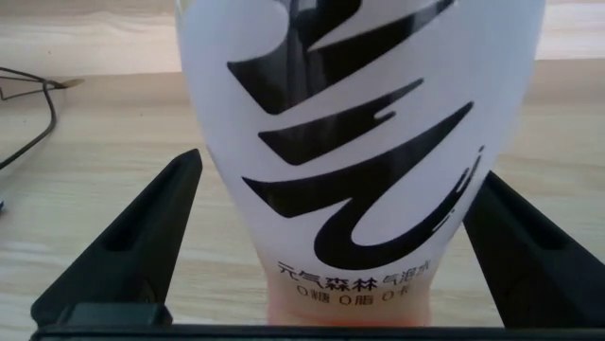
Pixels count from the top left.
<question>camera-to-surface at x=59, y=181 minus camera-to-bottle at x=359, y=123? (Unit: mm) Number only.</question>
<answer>231</answer>
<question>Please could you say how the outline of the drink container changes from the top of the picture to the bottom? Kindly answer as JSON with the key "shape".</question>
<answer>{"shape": "tapers narrower towards the bottom"}</answer>
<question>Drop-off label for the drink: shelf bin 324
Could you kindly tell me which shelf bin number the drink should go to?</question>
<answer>The drink should go to shelf bin 324.</answer>
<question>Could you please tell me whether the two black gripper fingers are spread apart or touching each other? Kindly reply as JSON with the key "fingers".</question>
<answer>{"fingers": "spread apart"}</answer>
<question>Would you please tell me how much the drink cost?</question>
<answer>Sorry, the photo can't show that.</answer>
